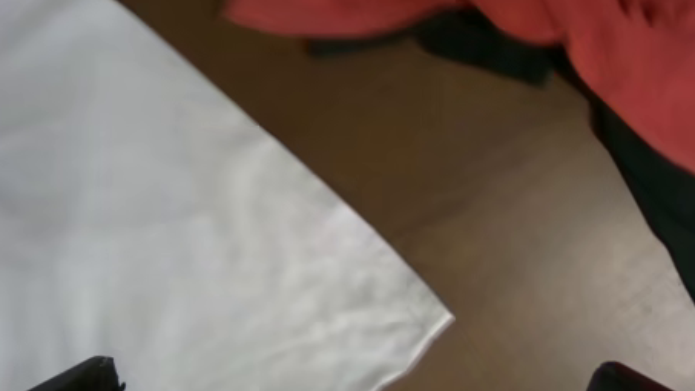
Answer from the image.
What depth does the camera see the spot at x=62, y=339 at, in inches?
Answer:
12.7
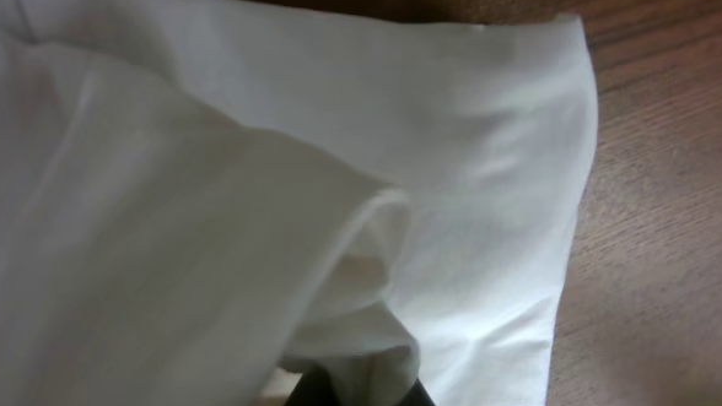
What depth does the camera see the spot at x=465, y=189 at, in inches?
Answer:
6.0
